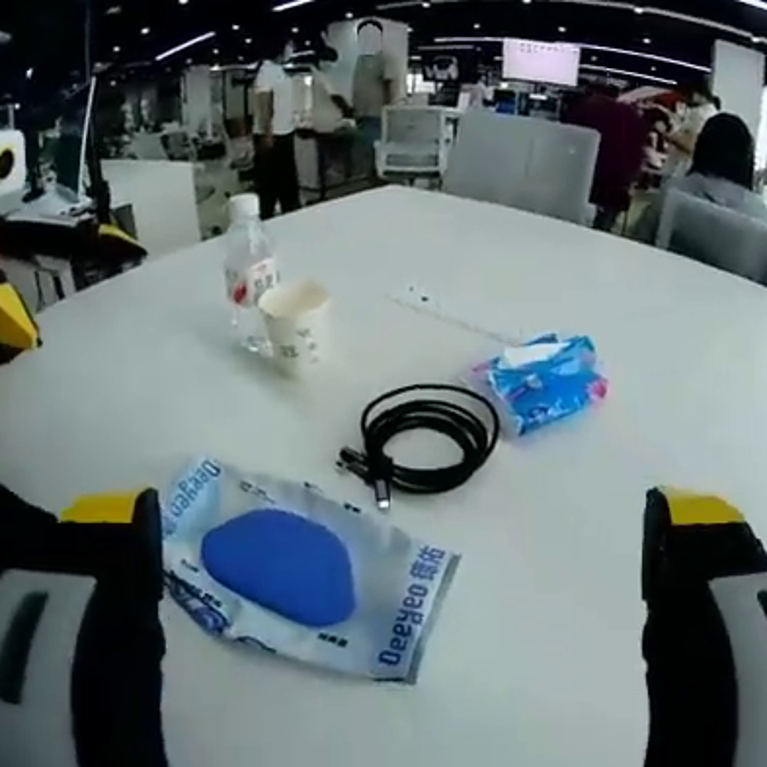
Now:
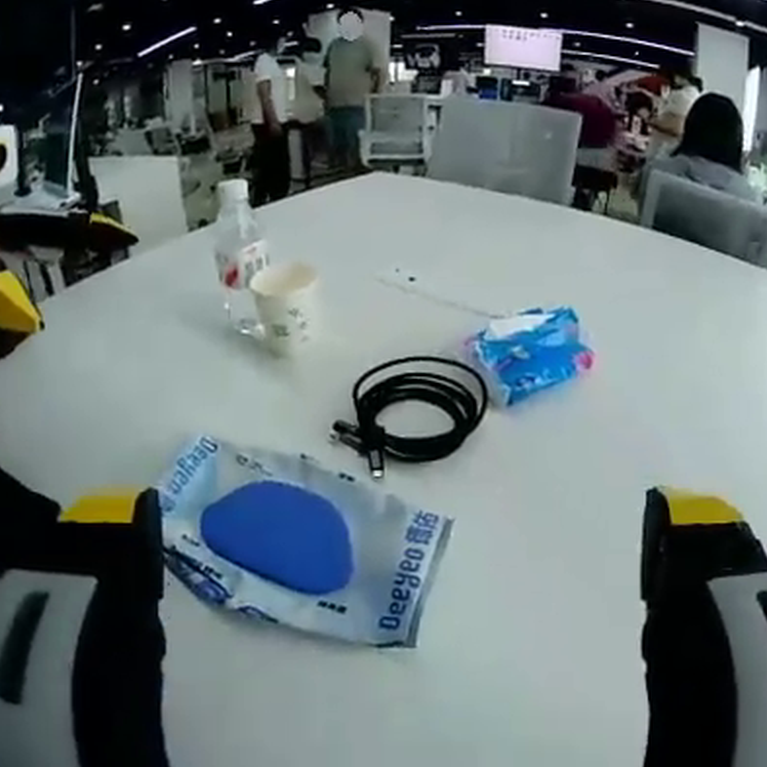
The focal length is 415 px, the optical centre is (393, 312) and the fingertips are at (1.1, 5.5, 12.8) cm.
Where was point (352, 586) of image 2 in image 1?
[354, 619]
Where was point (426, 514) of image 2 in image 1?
[432, 549]
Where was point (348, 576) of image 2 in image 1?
[350, 610]
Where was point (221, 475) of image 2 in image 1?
[224, 500]
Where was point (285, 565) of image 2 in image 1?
[286, 595]
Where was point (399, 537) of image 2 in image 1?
[403, 572]
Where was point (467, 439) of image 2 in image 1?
[477, 471]
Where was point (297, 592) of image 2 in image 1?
[297, 623]
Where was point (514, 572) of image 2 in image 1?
[519, 609]
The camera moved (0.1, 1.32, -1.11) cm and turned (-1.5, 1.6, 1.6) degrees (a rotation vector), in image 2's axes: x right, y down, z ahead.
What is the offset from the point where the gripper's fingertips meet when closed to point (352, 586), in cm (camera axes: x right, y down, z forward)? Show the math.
In image 1: (354, 619)
Lens distortion: too large to triangulate
Depth by eye ≈ 22.3 cm
Right of the camera ≈ -2.7 cm
Down from the camera ≈ 17.6 cm
From the fingertips = (right, down, depth) - fingertips = (-2.7, 17.6, 22.3) - (1.1, 5.5, 12.8) = (-3.8, 12.1, 9.5) cm
Would the fingertips close on that exact spot? no
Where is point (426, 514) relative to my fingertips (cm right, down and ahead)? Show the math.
In image 1: (432, 549)
Lens distortion: too large to triangulate
Depth by eye ≈ 26.6 cm
Right of the camera ≈ 2.3 cm
Down from the camera ≈ 14.2 cm
From the fingertips = (right, down, depth) - fingertips = (2.3, 14.2, 26.6) - (1.1, 5.5, 12.8) = (1.2, 8.7, 13.8) cm
Would the fingertips close on that exact spot? no
